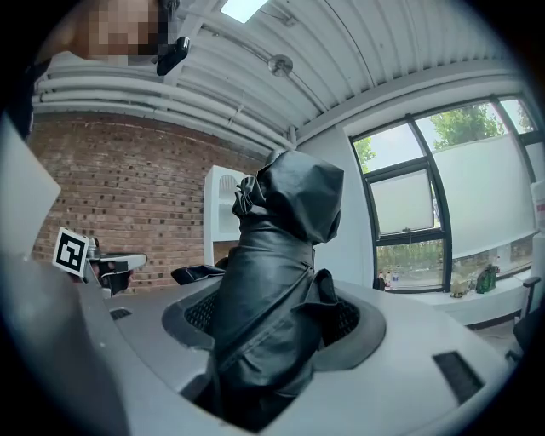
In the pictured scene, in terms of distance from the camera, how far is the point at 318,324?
67 millimetres

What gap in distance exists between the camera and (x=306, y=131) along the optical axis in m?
1.722

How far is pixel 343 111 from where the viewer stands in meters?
1.292

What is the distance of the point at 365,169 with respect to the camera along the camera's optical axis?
1494 millimetres

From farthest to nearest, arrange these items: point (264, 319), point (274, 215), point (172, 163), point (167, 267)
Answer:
point (172, 163) > point (167, 267) > point (274, 215) > point (264, 319)

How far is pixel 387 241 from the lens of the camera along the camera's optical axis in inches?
49.20

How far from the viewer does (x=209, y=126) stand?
1.195m

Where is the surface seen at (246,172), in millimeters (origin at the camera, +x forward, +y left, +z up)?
(1654, 354, 577)

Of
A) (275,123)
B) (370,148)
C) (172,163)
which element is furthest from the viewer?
(275,123)

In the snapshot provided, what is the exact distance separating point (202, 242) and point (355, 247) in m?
1.638

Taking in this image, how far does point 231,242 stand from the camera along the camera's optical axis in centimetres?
134.9

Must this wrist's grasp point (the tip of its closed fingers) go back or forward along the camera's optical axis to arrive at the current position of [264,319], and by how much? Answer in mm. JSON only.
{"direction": "back", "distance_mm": 43}

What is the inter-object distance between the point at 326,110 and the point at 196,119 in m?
1.708

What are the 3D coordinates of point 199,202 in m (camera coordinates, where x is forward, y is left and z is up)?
(1.185, 0.734, 0.133)

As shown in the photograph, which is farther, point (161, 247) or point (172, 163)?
point (172, 163)

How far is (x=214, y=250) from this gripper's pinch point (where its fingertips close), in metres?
1.282

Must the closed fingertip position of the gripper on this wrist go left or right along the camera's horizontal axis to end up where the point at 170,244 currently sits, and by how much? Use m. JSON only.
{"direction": "left", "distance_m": 0.889}

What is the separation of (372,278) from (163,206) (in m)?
2.222

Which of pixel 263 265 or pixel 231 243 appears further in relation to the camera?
pixel 231 243

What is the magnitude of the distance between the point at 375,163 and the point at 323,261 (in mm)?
1501

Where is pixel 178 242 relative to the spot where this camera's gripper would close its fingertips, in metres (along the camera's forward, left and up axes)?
(0.882, 0.839, -0.187)

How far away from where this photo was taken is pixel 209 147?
1.334 m

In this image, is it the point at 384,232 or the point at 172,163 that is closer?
the point at 172,163

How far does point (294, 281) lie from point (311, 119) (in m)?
2.274

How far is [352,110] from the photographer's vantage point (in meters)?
1.212

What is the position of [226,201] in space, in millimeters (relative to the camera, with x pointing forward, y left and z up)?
(1067, 396, 121)

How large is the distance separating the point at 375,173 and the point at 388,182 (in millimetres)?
223
